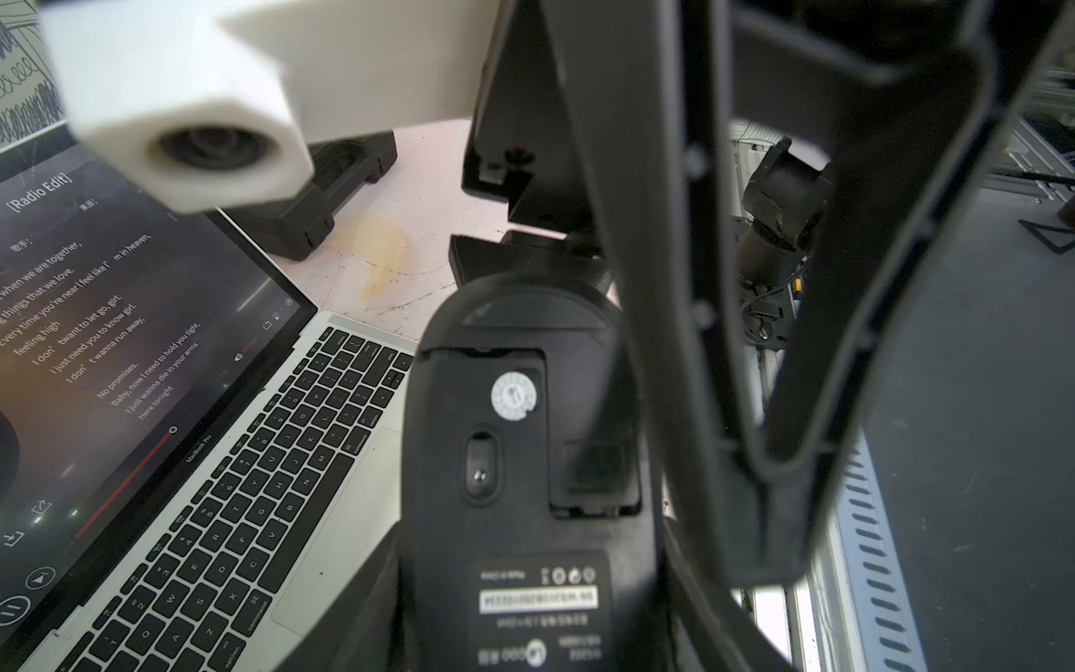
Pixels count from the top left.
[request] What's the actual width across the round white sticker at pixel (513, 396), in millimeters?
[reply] The width of the round white sticker at pixel (513, 396) is 10 millimeters.
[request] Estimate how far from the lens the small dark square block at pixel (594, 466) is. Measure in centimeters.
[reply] Along the camera's viewing axis, the small dark square block at pixel (594, 466) is 8.1 centimeters out.
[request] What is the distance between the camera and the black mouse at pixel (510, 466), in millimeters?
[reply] In camera coordinates, the black mouse at pixel (510, 466) has a depth of 79 millimeters.
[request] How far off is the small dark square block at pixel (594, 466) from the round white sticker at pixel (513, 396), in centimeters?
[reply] As the crow flies, the round white sticker at pixel (513, 396) to the small dark square block at pixel (594, 466) is 2.2 centimeters.
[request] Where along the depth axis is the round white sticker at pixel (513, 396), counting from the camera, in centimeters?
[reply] Along the camera's viewing axis, the round white sticker at pixel (513, 396) is 8.4 centimeters out.
